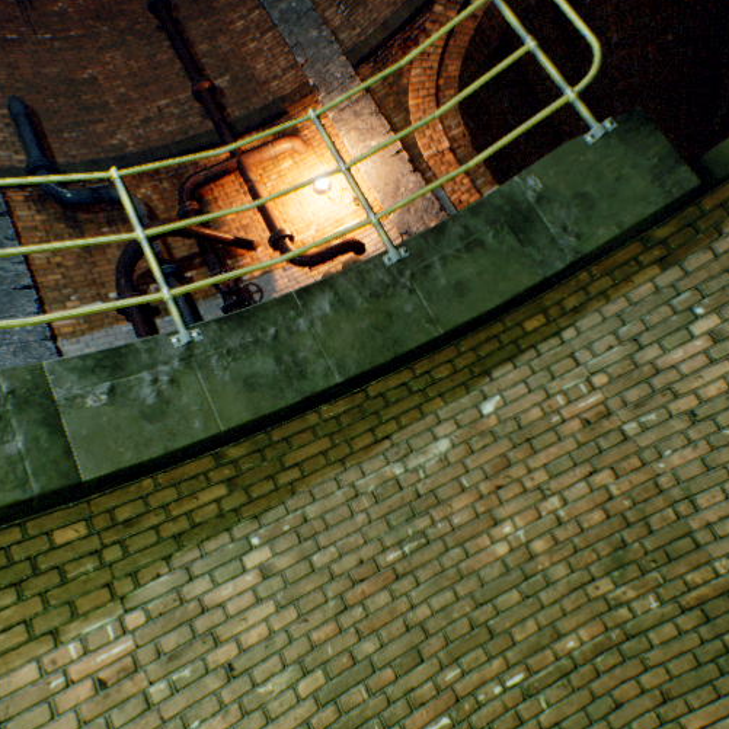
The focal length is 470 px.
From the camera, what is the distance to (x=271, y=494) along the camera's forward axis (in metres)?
2.84

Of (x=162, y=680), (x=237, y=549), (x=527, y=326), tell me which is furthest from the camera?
(x=527, y=326)

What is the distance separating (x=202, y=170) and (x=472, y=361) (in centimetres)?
568

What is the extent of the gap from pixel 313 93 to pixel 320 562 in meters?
7.38

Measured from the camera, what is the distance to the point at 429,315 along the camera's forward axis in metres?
3.00

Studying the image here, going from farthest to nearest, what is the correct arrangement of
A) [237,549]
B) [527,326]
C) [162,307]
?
[162,307], [527,326], [237,549]

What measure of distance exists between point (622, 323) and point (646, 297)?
22 cm

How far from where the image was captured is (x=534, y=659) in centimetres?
270

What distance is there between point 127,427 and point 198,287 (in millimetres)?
953

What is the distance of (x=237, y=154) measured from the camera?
23.3ft

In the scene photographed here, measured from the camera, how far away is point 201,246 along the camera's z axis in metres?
6.70

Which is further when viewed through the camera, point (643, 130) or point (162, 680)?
point (643, 130)

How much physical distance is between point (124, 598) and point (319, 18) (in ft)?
28.5

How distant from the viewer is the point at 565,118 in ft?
38.0

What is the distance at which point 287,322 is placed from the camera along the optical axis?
2.94 meters

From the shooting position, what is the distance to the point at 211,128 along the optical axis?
777 centimetres

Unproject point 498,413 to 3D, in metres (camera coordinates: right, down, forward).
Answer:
(0.90, 0.34, 3.13)

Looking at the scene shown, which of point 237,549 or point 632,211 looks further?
point 632,211

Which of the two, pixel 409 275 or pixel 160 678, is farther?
pixel 409 275

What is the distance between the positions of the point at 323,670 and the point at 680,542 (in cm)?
225

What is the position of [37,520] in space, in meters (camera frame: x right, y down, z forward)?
(-1.68, 0.80, 2.34)

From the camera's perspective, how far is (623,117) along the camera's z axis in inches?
114

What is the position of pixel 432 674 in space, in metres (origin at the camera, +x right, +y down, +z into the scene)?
(0.40, 1.80, 2.62)
